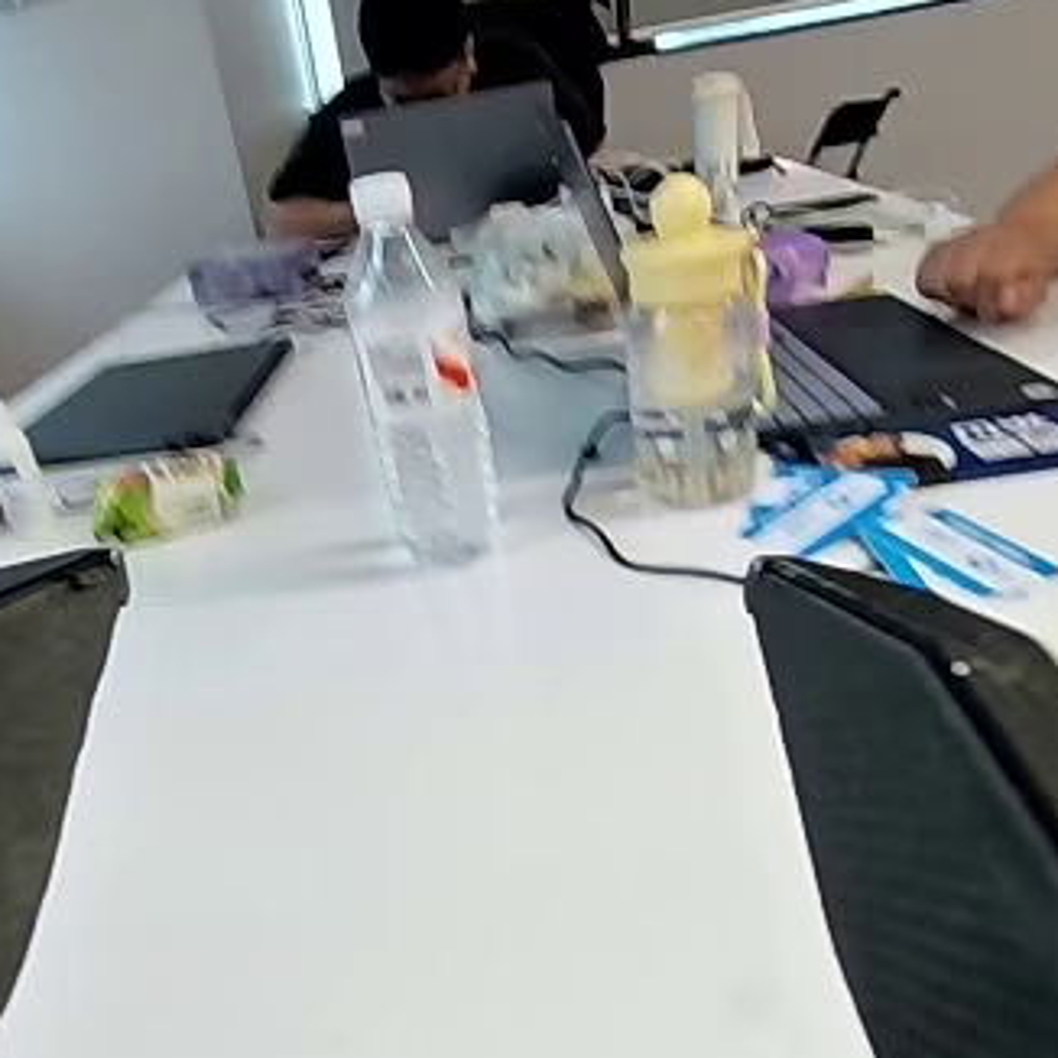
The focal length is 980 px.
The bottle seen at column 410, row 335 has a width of 64 mm.
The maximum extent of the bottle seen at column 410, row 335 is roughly 229 mm.
